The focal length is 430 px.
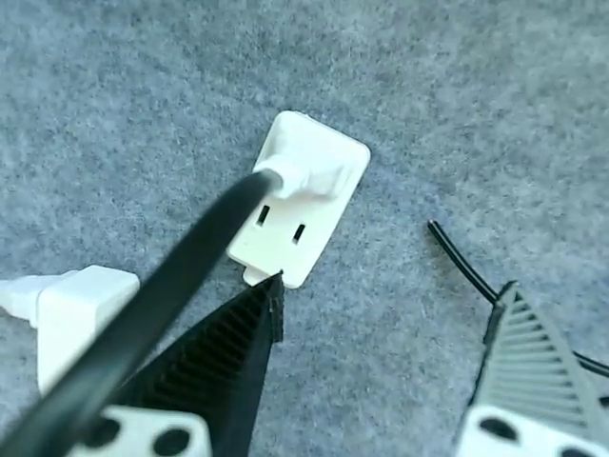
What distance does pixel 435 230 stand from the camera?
14.6 centimetres

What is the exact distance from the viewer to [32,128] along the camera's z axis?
6.50 inches

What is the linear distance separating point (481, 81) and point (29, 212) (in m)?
0.173

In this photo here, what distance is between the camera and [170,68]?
0.503 ft

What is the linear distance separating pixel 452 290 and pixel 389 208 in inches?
1.41

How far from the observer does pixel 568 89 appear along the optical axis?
13.5 centimetres

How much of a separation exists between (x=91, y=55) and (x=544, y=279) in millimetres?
178

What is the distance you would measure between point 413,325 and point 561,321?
0.049 meters

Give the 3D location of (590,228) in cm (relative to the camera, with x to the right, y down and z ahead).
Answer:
(9.4, -0.1, 14.2)

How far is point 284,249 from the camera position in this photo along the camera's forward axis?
138mm

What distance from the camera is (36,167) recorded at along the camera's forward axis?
16.7cm

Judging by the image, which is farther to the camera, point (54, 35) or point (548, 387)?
point (54, 35)

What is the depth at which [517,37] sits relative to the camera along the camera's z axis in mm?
135

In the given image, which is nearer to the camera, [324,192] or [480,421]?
[480,421]

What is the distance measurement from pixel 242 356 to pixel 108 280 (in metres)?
0.073

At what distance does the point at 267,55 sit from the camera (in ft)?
0.483

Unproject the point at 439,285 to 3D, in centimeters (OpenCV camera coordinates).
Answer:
(4.7, 1.9, 15.0)

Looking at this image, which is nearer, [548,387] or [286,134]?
[548,387]

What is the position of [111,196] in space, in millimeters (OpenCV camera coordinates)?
(-73, -13, 164)

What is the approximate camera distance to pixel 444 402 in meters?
0.155

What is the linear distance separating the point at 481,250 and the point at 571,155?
0.133 feet
